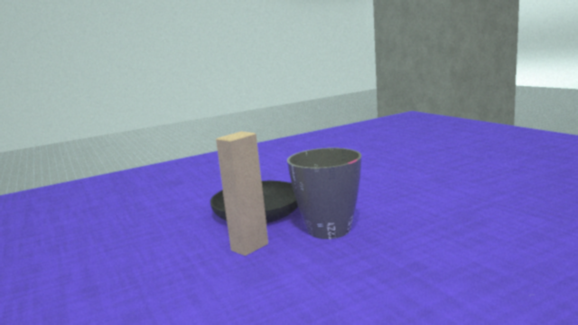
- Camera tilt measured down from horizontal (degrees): 16
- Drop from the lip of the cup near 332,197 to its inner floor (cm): 6
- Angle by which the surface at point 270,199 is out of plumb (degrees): 90
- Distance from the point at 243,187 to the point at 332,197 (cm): 7
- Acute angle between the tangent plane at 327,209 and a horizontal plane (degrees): 78
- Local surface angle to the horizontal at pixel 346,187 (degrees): 81
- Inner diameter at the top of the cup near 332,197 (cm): 6
